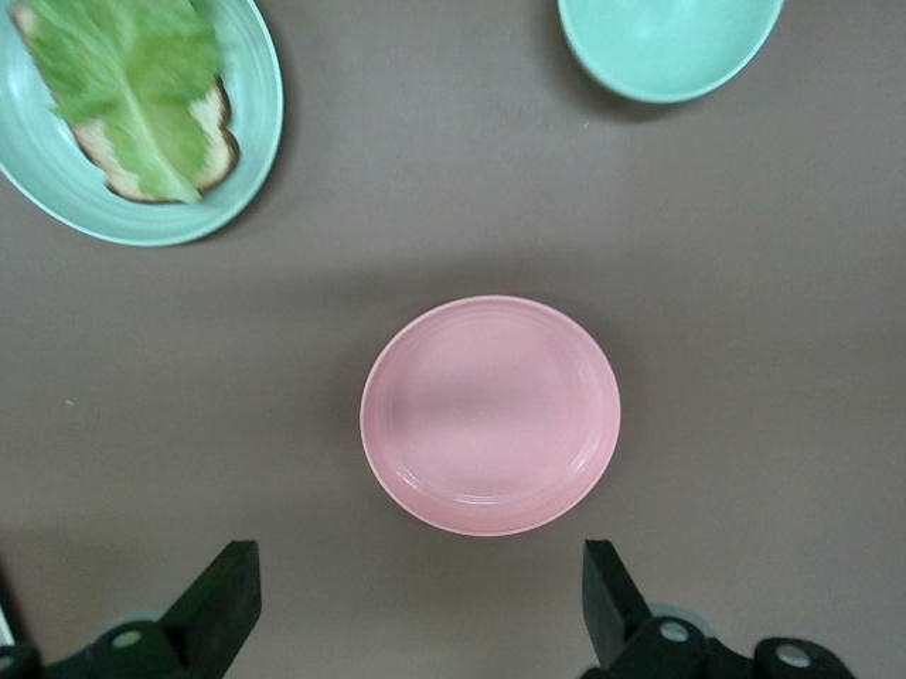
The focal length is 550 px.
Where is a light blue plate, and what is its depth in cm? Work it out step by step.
Location: (653, 50)
Endpoints: (574, 51), (756, 51)
Size in pixels = 756 - 574 = 182 px
True size ≈ 10.9 cm
Depth = focal length · true size / size in pixels = 550 · 10.9 / 182 = 32.9 cm
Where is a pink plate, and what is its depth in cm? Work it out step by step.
Location: (491, 396)
Endpoints: (361, 415), (619, 415)
Size in pixels = 619 - 361 = 258 px
True size ≈ 19.7 cm
Depth = focal length · true size / size in pixels = 550 · 19.7 / 258 = 42.0 cm
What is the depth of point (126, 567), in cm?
47.1
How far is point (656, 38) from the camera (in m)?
0.360
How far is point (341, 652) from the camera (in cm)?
50.4
